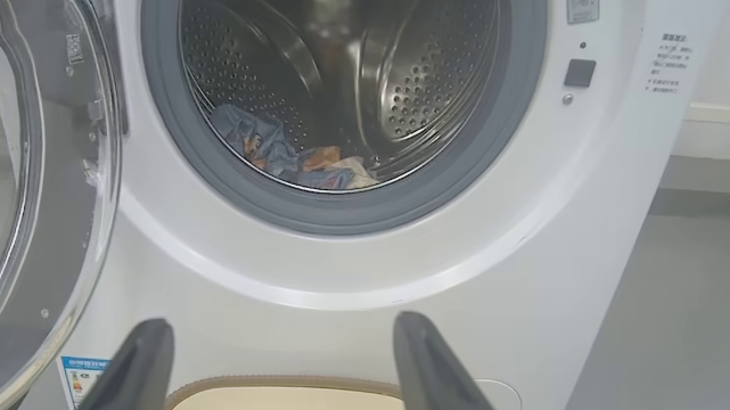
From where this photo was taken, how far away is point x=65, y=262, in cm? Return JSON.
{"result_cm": 31.7}
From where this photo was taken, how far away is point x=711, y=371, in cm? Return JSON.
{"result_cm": 86.3}
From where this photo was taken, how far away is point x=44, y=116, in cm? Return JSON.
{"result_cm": 33.4}
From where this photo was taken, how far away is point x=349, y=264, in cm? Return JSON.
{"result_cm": 54.1}
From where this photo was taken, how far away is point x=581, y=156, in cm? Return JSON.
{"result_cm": 50.6}
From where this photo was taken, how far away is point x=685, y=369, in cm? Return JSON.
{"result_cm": 86.1}
